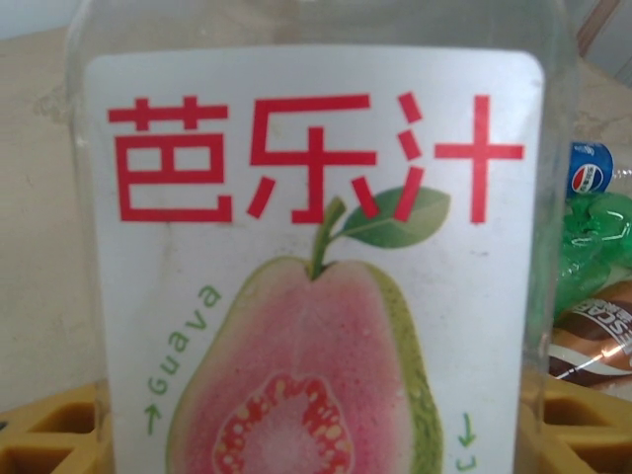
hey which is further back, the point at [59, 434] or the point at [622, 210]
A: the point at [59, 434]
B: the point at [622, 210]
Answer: B
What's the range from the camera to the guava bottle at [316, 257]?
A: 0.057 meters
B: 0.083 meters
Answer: A
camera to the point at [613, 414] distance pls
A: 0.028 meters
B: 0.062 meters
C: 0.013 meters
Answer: B
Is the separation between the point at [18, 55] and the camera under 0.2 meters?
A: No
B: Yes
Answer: A
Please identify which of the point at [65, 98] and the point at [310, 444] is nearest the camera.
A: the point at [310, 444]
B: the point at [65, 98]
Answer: A
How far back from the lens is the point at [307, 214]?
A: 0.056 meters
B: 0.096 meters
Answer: A
